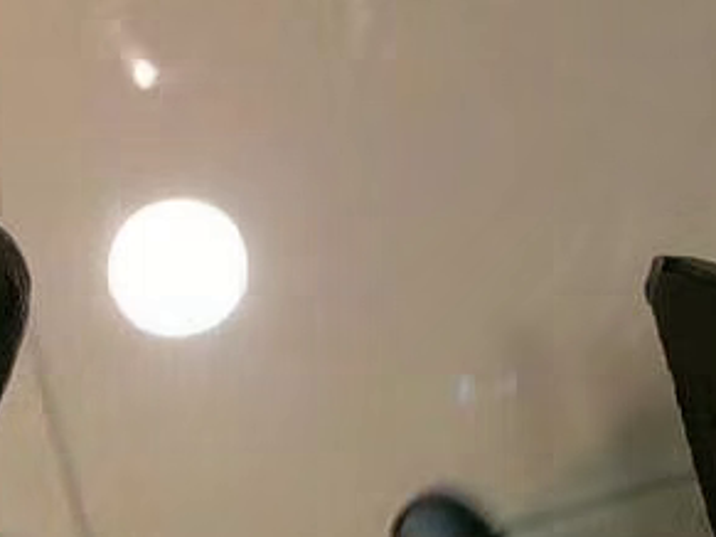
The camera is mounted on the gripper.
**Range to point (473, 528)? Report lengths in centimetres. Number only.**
57.3

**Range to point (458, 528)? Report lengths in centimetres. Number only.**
57.1

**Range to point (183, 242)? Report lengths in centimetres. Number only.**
66.3

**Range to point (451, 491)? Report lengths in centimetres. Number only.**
65.4

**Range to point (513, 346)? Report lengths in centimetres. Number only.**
66.0

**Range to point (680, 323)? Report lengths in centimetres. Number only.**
10.3

